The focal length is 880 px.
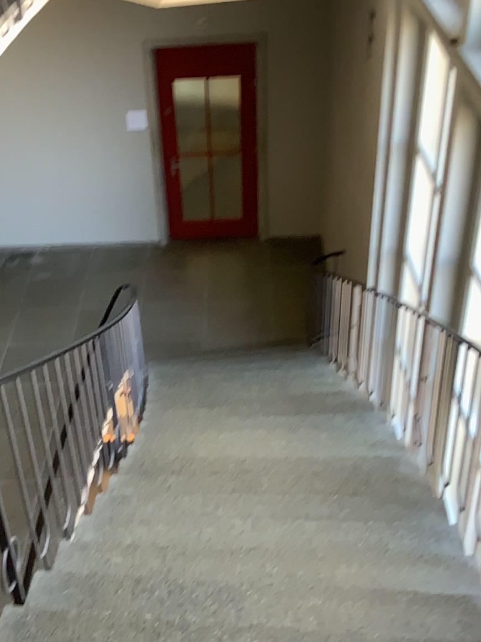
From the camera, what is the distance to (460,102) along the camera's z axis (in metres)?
4.67

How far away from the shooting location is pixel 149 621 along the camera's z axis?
9.12 ft

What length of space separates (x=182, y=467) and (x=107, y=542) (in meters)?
0.93

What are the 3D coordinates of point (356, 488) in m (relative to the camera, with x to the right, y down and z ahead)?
(0.54, 0.79, 4.14)

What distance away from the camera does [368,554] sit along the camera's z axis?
338 centimetres

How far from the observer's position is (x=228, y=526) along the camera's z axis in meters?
3.67

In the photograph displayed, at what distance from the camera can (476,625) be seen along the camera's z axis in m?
2.81

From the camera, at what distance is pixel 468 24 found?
173 inches

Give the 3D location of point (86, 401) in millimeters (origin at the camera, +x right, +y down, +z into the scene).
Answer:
(-700, 368, 3969)

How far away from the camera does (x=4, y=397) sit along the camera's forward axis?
9.14ft

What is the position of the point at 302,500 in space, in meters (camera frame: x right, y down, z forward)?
(0.28, 0.81, 3.96)

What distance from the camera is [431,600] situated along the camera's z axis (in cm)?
299

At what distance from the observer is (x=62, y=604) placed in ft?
9.53
